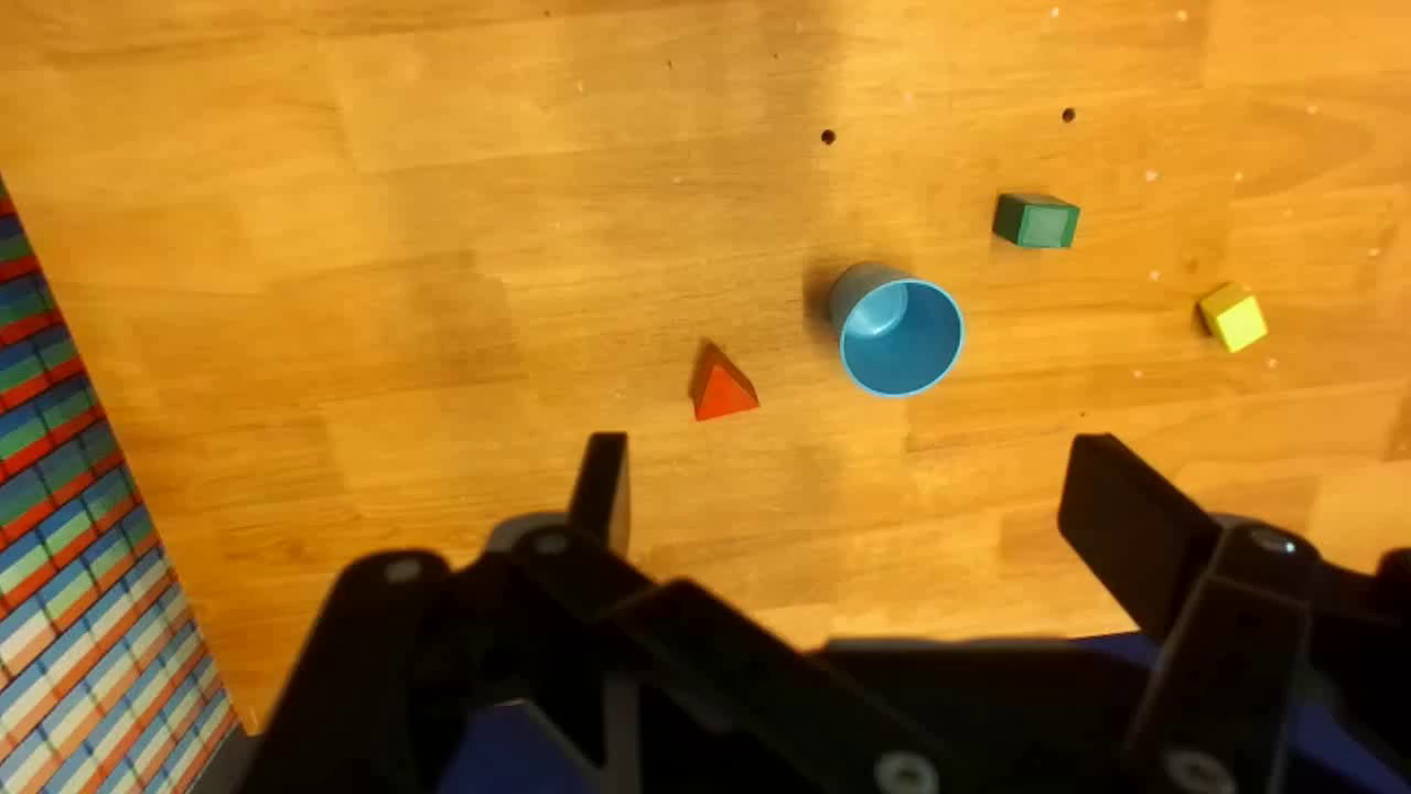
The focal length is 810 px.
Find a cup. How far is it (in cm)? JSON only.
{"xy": [898, 323], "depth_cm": 58.3}
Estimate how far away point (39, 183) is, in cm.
51.8
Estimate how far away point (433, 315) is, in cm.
56.7
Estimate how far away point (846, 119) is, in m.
0.531
